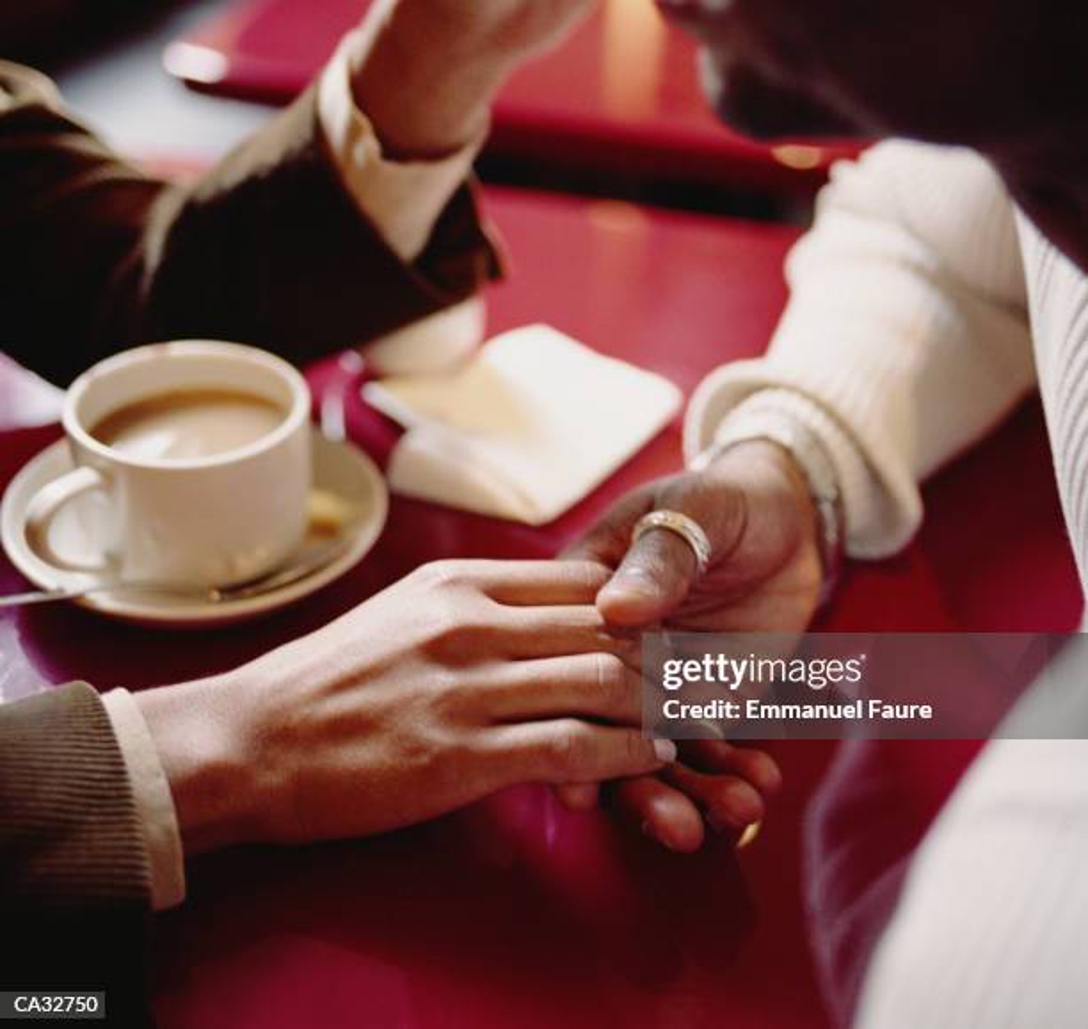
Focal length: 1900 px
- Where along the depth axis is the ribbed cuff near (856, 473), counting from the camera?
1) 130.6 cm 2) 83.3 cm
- 2
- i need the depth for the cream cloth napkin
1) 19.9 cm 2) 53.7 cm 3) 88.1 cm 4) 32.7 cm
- 3
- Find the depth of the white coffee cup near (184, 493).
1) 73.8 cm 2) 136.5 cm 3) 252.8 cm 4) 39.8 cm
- 1
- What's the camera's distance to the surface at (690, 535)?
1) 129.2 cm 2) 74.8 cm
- 2
